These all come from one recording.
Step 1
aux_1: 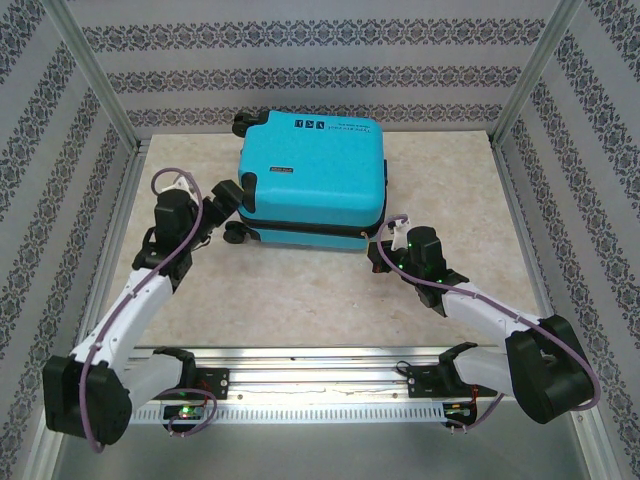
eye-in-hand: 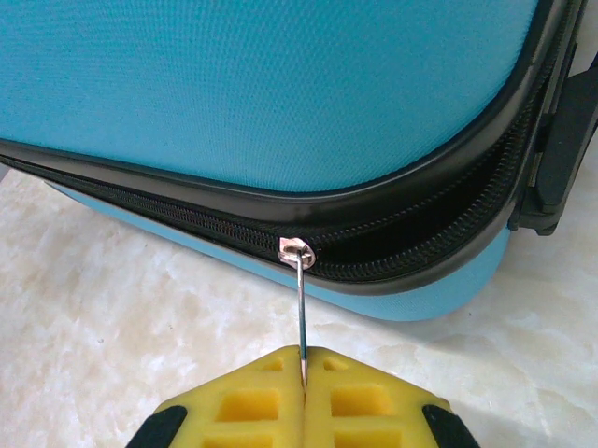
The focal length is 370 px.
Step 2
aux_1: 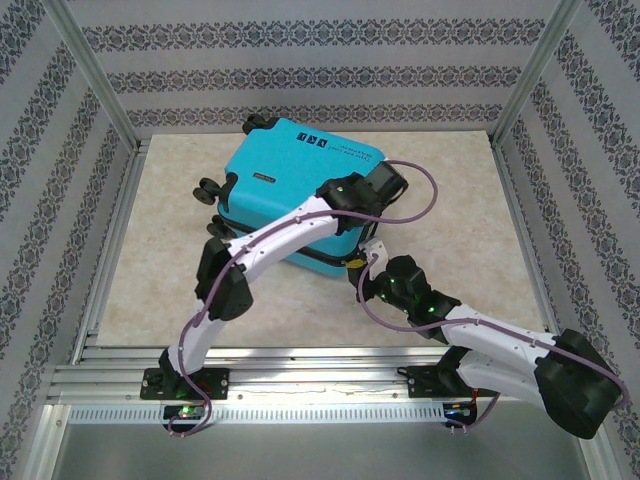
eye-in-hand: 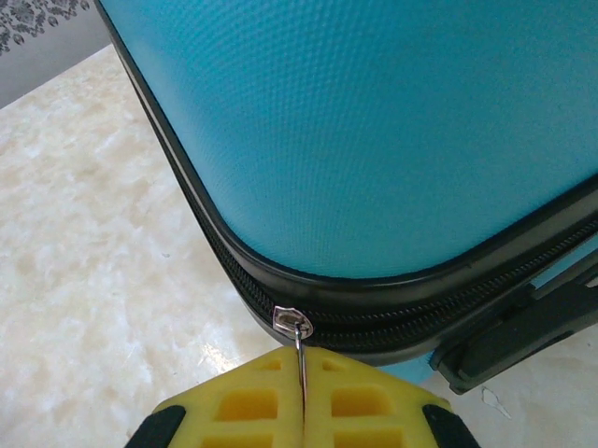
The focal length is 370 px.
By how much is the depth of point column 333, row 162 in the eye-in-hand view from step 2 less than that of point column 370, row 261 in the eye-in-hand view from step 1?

31 mm

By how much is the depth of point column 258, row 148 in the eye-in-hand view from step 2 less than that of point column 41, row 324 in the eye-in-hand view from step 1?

268 mm

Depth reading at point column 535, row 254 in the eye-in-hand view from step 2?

107 mm

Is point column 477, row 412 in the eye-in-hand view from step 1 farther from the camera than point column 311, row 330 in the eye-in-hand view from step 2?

yes

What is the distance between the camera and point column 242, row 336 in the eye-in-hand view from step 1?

230 mm

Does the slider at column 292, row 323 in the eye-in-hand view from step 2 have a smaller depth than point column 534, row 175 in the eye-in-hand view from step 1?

yes

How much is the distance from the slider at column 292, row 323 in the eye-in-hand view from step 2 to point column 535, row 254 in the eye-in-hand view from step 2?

74 mm

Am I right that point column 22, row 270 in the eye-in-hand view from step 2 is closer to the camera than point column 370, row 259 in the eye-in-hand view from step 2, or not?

no

